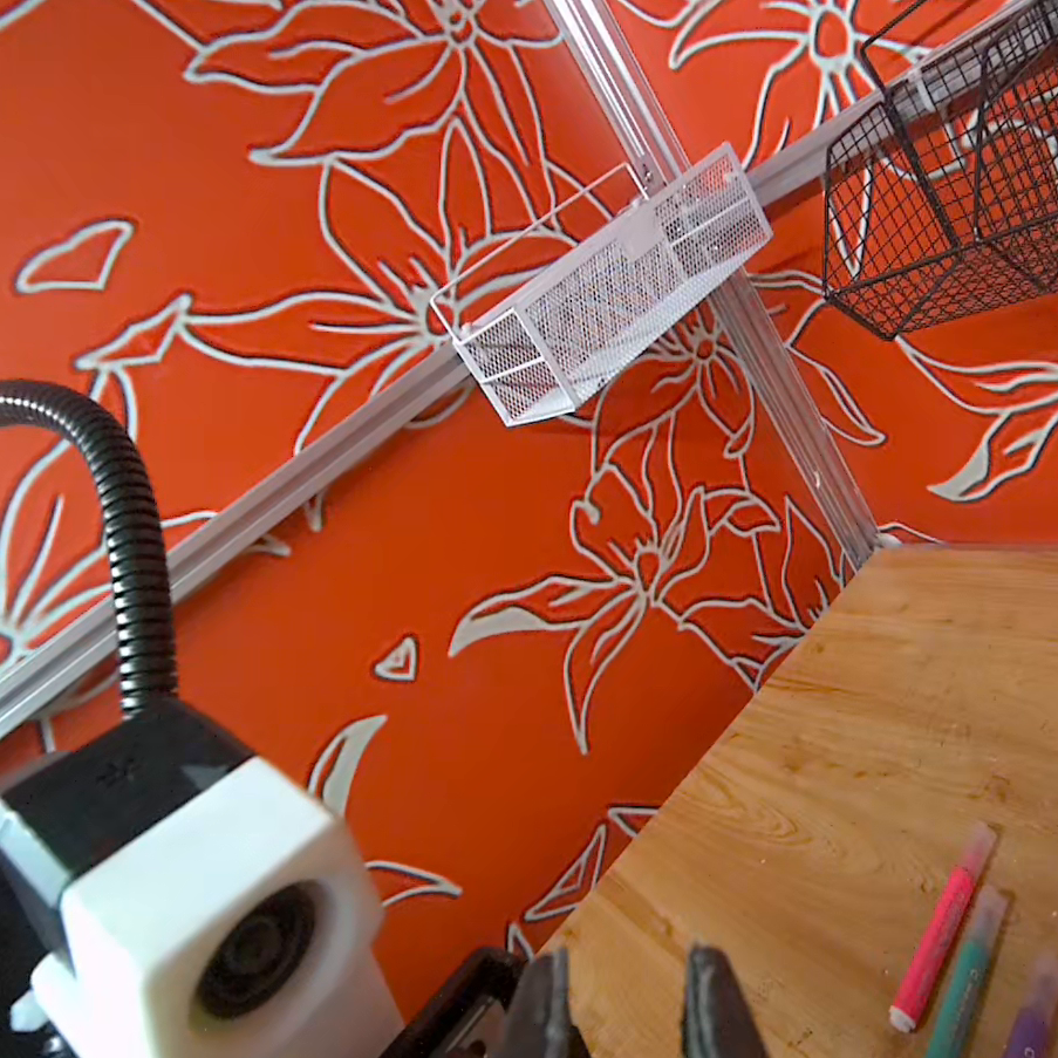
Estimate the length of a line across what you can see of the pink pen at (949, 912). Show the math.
Physical span: about 13.7 cm
Edge pixels: (899, 1031), (986, 826)
Span in pixels = sqrt((986 - 899)^2 + (1031 - 826)^2) = 223 px
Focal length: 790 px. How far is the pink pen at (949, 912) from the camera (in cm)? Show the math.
Depth = focal length * physical span / span in pixels = 790 * 13.7 / 223 = 48.5 cm
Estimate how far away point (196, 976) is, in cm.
9.8
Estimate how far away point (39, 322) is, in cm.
55.6
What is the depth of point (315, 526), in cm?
64.5
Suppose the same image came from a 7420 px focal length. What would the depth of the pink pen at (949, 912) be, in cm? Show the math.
Depth = focal length * physical span / span in pixels = 7420 * 13.7 / 223 = 455.8 cm
